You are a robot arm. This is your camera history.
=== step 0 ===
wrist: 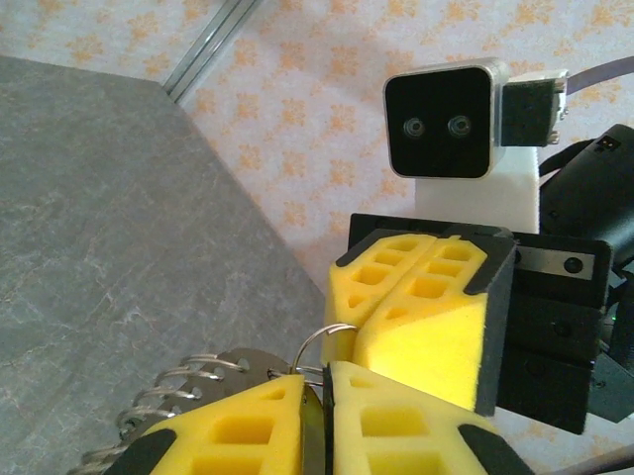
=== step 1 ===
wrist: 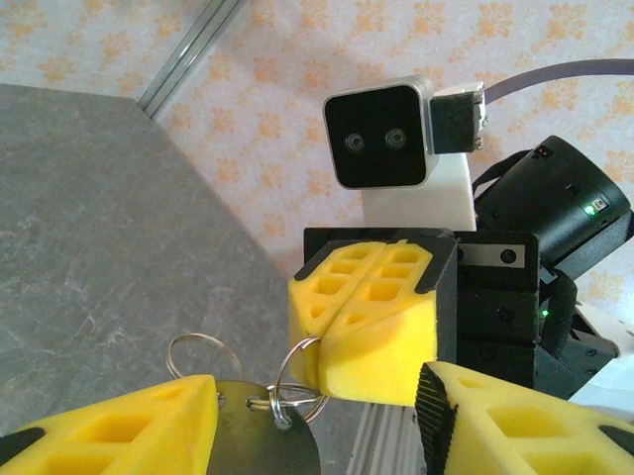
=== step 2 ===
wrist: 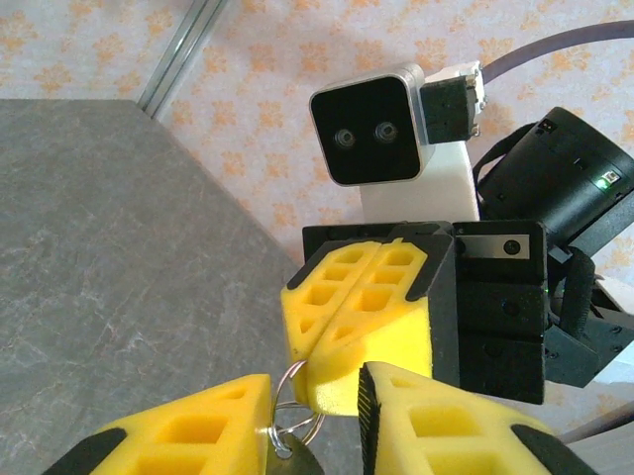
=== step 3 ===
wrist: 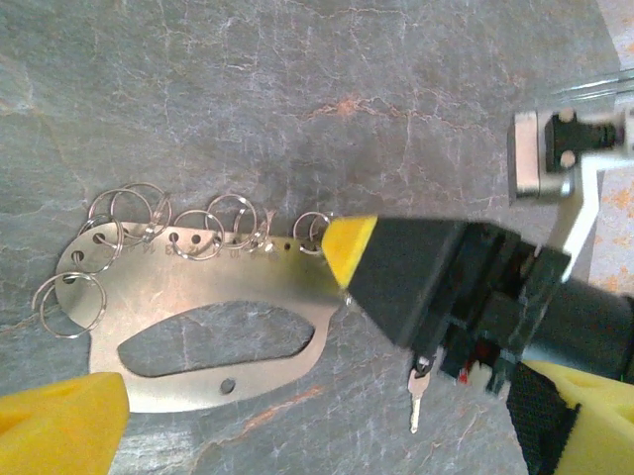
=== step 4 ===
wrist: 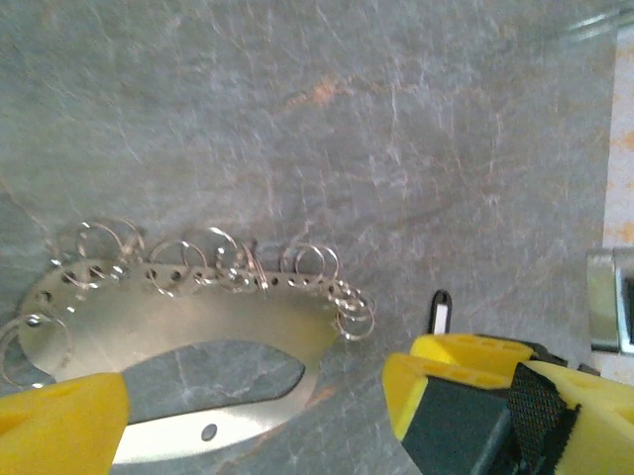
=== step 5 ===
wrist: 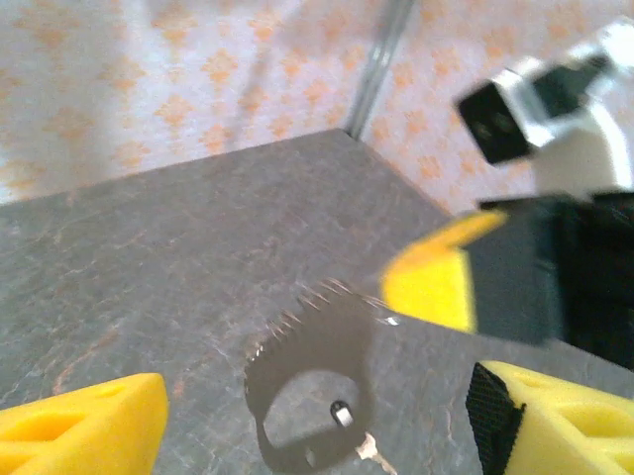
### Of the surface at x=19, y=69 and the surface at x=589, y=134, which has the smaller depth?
the surface at x=589, y=134

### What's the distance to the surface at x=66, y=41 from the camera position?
44.1 centimeters

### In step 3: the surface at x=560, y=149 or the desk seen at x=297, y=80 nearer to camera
the surface at x=560, y=149

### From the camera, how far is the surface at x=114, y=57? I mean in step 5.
48.4 centimeters

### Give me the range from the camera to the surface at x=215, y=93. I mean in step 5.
61.4 centimeters

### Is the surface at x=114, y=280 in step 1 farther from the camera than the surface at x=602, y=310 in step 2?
yes

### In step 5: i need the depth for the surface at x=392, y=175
79.6 centimeters

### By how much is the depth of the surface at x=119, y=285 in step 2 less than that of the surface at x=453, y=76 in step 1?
15.8 centimeters

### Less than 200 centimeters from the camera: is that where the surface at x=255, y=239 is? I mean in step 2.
yes

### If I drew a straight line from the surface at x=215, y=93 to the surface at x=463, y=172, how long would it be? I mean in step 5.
46.9 centimeters

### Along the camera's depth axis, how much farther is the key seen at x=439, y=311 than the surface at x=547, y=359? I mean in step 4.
9.1 centimeters

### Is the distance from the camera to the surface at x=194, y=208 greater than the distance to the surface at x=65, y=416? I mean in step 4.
yes

